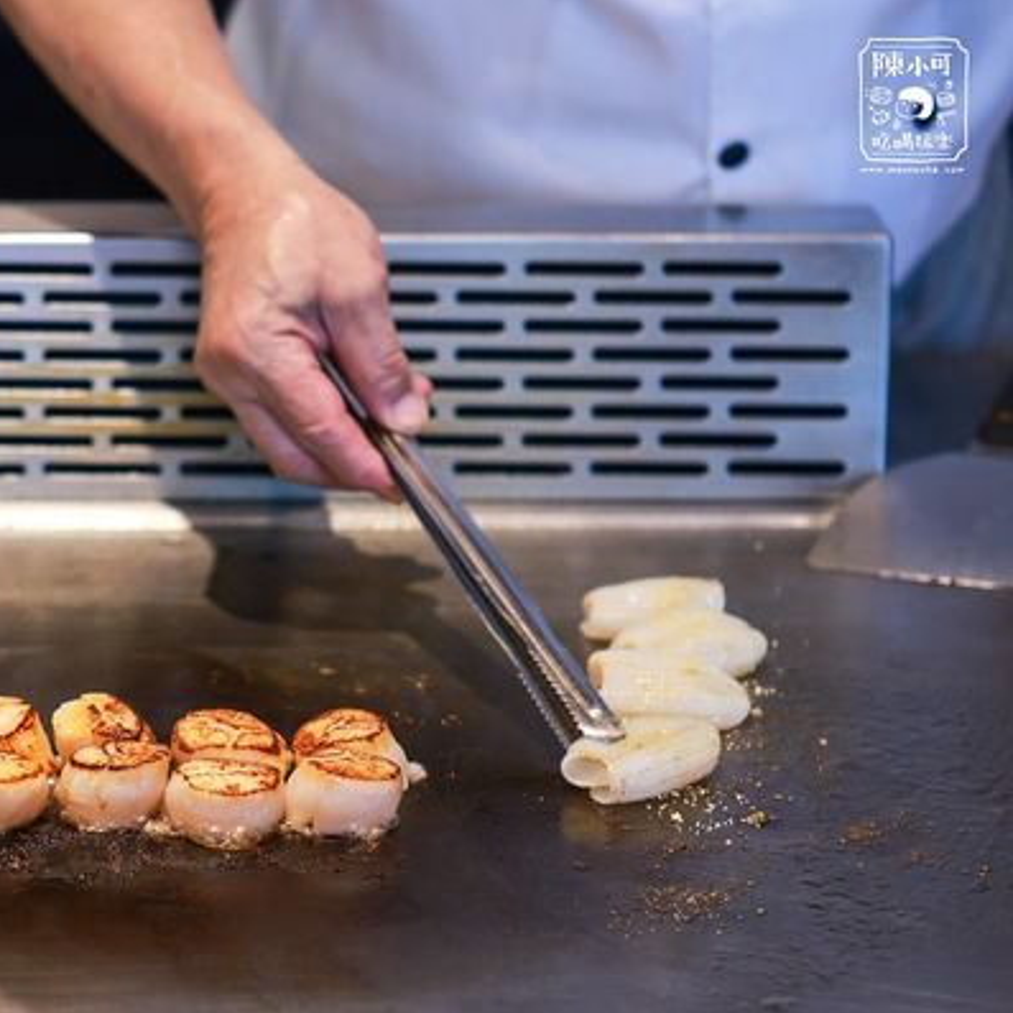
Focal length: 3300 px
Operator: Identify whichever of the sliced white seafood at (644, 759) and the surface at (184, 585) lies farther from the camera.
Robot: Farther: the surface at (184, 585)
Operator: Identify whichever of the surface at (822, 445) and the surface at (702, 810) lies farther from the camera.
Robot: Farther: the surface at (822, 445)
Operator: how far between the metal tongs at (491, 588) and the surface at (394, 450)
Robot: Looks like 0.1 metres.
